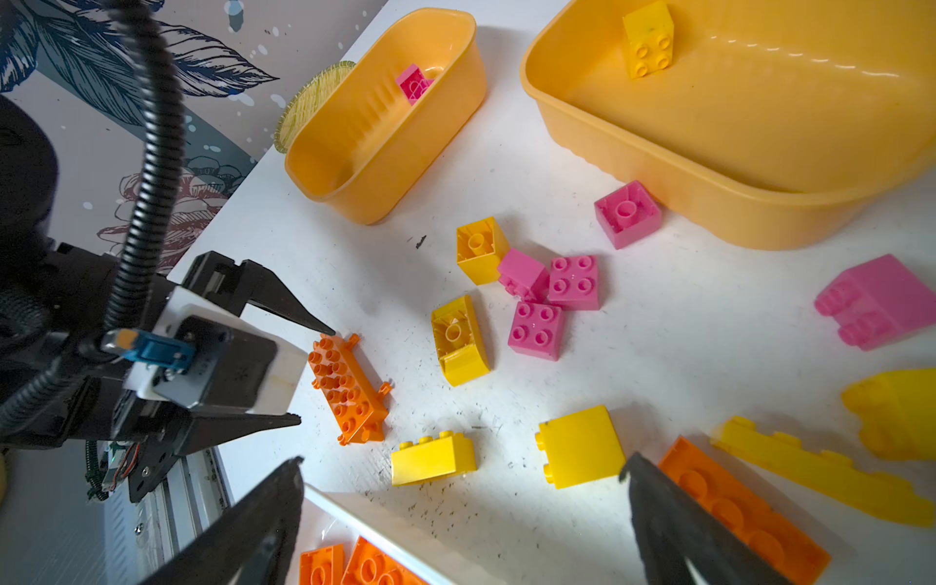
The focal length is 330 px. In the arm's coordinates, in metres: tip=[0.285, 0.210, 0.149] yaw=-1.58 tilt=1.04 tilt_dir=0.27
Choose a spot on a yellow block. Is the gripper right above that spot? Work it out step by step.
Yellow block: at (853, 482)
Where the gripper would land: (547, 478)
Gap right in the image: about 0.123 m
Gap up in the image: about -0.003 m
Image right, in the arm's axes = (cos(yaw), sin(yaw)) = (cos(-1.58), sin(-1.58)) = (-0.009, -1.000)
Image up, in the arm's axes = (-sin(yaw), cos(yaw)) = (1.000, -0.009)
Move = gap right * image right + gap up * image up = 0.123 * (-0.009, -1.000) + (-0.003) * (1.000, -0.009) = (-0.004, -0.123) m
New position = tip + move = (0.285, 0.210) + (-0.004, -0.123) = (0.281, 0.087) m
Length of the move = sqrt((-0.004)^2 + (-0.123)^2) = 0.123 m
Lined up (within 0.02 m)? 0.123 >= 0.02, so no
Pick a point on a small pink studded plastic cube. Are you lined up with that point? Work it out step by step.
Small pink studded plastic cube: at (537, 327)
Where the gripper would land: (547, 478)
Gap right in the image: about 0.003 m
Gap up in the image: about 0.085 m
Image right, in the arm's axes = (cos(yaw), sin(yaw)) = (cos(-1.58), sin(-1.58)) = (-0.009, -1.000)
Image up, in the arm's axes = (-sin(yaw), cos(yaw)) = (1.000, -0.009)
Move = gap right * image right + gap up * image up = 0.003 * (-0.009, -1.000) + 0.085 * (1.000, -0.009) = (0.085, -0.004) m
New position = tip + move = (0.285, 0.210) + (0.085, -0.004) = (0.370, 0.206) m
Length of the move = sqrt(0.085^2 + (-0.004)^2) = 0.085 m
Lined up (within 0.02 m)? 0.085 >= 0.02, so no
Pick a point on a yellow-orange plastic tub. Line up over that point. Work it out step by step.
Yellow-orange plastic tub: at (333, 169)
Where the gripper would land: (547, 478)
Gap right in the image: about -0.241 m
Gap up in the image: about 0.341 m
Image right, in the arm's axes = (cos(yaw), sin(yaw)) = (cos(-1.58), sin(-1.58)) = (-0.009, -1.000)
Image up, in the arm's axes = (-sin(yaw), cos(yaw)) = (1.000, -0.009)
Move = gap right * image right + gap up * image up = -0.241 * (-0.009, -1.000) + 0.341 * (1.000, -0.009) = (0.343, 0.238) m
New position = tip + move = (0.285, 0.210) + (0.343, 0.238) = (0.628, 0.448) m
Length of the move = sqrt(0.343^2 + 0.238^2) = 0.417 m
Already lined up (within 0.02 m)? 0.417 >= 0.02, so no
